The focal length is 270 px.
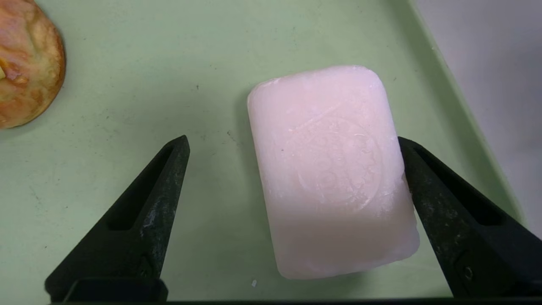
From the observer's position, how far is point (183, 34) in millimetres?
153

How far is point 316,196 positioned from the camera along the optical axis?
111 millimetres

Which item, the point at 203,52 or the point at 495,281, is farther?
the point at 203,52

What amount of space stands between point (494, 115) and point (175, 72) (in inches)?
6.69

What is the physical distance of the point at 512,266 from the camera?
0.063 m

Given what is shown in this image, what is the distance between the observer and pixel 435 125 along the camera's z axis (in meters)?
0.138

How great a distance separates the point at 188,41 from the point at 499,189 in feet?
0.579

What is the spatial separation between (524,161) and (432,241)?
8.7 centimetres

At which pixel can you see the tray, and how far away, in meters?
(126,84), 0.152 meters

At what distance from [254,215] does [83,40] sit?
0.141 metres

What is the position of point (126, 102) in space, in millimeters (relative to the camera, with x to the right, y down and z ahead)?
(-80, -29, 150)

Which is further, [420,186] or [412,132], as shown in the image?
[412,132]

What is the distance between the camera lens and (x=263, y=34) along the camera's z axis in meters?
0.150

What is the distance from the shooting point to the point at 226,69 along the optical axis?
5.86 inches

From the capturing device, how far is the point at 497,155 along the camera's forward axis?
136 mm

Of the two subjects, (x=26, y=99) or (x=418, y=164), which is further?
(x=26, y=99)

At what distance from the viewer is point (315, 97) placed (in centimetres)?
11.5

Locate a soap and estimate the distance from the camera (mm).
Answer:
(330, 169), 111 mm

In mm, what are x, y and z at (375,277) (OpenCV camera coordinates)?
(51, 59, 131)

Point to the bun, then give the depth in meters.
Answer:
[25, 64], 0.130 meters
